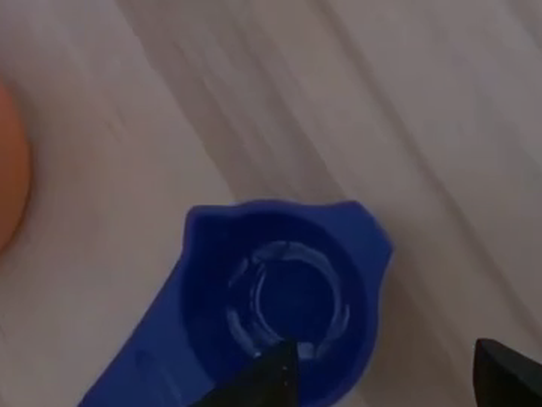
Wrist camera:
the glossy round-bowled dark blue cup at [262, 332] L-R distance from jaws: 3.4 cm to the left
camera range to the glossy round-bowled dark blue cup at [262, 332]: 14.0 cm
